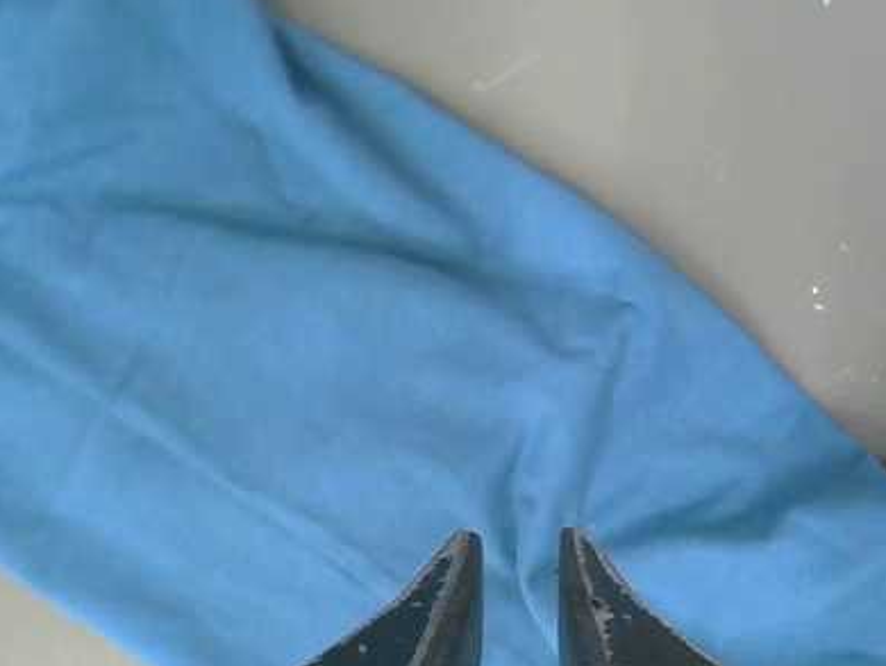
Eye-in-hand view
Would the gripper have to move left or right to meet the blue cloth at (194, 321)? left
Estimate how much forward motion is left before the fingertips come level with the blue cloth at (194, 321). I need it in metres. 0.121 m
